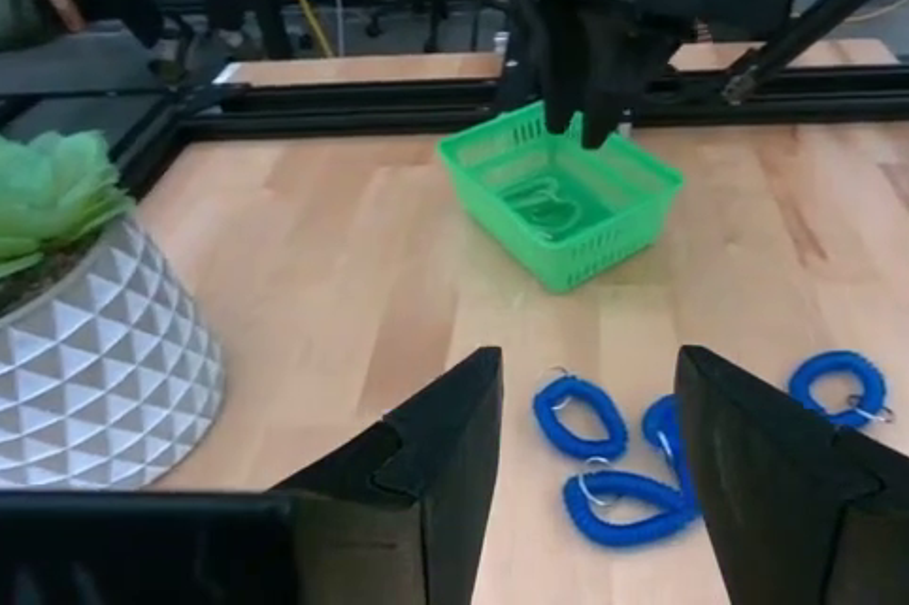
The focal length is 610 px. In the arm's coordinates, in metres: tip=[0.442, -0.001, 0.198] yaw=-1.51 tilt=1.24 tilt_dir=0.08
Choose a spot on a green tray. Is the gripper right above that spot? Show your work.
Green tray: at (572, 202)
Spot straight below the gripper: below the image
Gap right in the image ≈ 0.006 m
Gap up in the image ≈ 0.332 m
Image right, in the arm's axes = (cos(yaw), sin(yaw)) = (cos(-1.51), sin(-1.51)) = (0.061, -0.998)
Image up, in the arm's axes = (-sin(yaw), cos(yaw)) = (0.998, 0.061)
Move = gap right × image right + gap up × image up = 0.006 × (0.061, -0.998) + 0.332 × (0.998, 0.061) = (0.332, 0.014) m
Target = tip + move = (0.442, -0.001) + (0.332, 0.014) = (0.774, 0.013) m
Distance to move = √(0.332² + 0.014²) = 0.332 m
Lined up (within 0.02 m)? 0.332 ≥ 0.02, so no
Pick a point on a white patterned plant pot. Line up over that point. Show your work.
White patterned plant pot: at (76, 389)
Spot straight below the gripper: below the image
Gap right in the image ≈ -0.221 m
Gap up in the image ≈ 0.102 m
Image right, in the arm's axes = (cos(yaw), sin(yaw)) = (cos(-1.51), sin(-1.51)) = (0.061, -0.998)
Image up, in the arm's axes = (-sin(yaw), cos(yaw)) = (0.998, 0.061)
Move = gap right × image right + gap up × image up = -0.221 × (0.061, -0.998) + 0.102 × (0.998, 0.061) = (0.088, 0.227) m
Target = tip + move = (0.442, -0.001) + (0.088, 0.227) = (0.530, 0.226) m
Distance to move = √(0.088² + 0.227²) = 0.243 m
Already lined up (within 0.02 m)? 0.243 ≥ 0.02, so no
